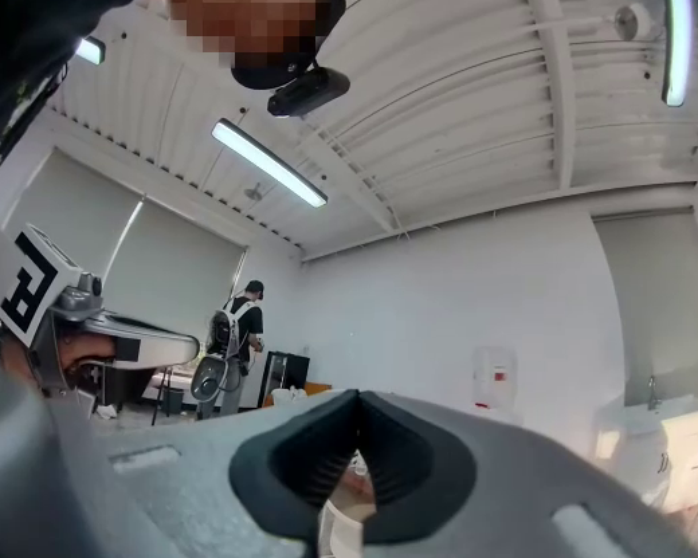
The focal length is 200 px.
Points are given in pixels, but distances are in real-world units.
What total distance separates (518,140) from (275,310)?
3966 millimetres

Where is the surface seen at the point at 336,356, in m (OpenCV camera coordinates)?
(-0.180, 1.072, 2.673)

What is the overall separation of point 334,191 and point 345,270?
4.103 ft

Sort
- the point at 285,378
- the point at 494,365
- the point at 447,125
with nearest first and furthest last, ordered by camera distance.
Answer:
the point at 494,365 < the point at 447,125 < the point at 285,378

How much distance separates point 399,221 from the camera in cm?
247.0

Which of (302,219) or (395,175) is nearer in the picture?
(395,175)

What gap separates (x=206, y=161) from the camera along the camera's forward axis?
6.720 ft

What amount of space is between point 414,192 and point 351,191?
0.750m

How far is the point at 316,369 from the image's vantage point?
282.2cm

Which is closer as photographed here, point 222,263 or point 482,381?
point 482,381

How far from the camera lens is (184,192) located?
2.390 meters

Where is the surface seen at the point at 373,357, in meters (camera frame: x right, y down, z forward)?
(0.298, 0.944, 2.301)

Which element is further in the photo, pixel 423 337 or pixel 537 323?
pixel 423 337

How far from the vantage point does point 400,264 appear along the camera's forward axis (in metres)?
2.559

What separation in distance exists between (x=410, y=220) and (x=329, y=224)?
122.5 centimetres

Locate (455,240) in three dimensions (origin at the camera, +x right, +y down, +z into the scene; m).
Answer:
(1.238, -0.457, 2.170)

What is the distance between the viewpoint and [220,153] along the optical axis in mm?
1944

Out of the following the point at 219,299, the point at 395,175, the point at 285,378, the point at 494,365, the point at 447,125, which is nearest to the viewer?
the point at 494,365

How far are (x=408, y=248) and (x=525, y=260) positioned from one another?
137.3cm

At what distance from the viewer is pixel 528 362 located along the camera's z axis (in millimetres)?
1279

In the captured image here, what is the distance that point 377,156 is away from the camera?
185.6cm

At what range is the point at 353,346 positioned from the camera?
2547 millimetres

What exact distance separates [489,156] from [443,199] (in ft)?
2.371
